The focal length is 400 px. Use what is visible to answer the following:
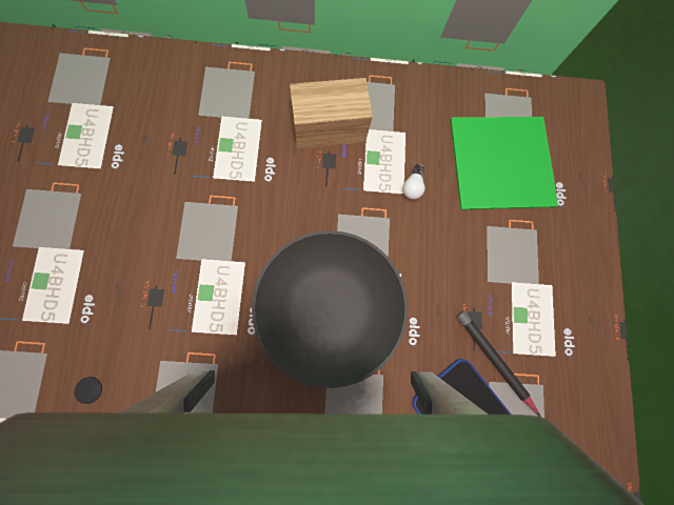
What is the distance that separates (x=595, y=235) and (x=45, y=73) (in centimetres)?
63.1

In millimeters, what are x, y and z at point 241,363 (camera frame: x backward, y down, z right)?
(-387, 108, -93)

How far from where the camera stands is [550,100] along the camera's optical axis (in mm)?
468

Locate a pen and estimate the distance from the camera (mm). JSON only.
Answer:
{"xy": [496, 360], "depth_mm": 392}

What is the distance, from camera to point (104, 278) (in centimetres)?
39.7

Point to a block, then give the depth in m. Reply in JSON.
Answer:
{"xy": [331, 113], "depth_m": 0.391}

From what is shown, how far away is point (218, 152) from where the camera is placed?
1.415 feet

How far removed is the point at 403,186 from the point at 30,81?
0.424 metres

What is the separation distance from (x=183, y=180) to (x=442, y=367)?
0.331 m

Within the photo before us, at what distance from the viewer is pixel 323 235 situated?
1.250 ft

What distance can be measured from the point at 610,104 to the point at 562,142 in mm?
1405

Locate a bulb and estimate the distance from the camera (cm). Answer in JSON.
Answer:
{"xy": [415, 183], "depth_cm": 41.2}

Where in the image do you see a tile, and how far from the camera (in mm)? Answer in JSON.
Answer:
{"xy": [502, 163], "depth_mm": 443}

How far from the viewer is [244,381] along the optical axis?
384 millimetres

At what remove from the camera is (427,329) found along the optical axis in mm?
404

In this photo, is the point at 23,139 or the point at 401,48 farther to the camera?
the point at 401,48

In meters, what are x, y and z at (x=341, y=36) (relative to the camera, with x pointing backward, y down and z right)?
(-0.570, -0.310, 0.007)

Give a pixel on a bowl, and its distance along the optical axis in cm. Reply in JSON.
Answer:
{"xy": [330, 309], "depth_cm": 39.9}

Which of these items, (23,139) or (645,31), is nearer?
(23,139)

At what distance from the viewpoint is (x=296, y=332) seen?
1.283 feet

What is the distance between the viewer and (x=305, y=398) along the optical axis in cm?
38.4

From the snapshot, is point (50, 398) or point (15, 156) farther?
point (15, 156)

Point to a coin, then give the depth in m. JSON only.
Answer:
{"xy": [87, 390], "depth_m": 0.373}
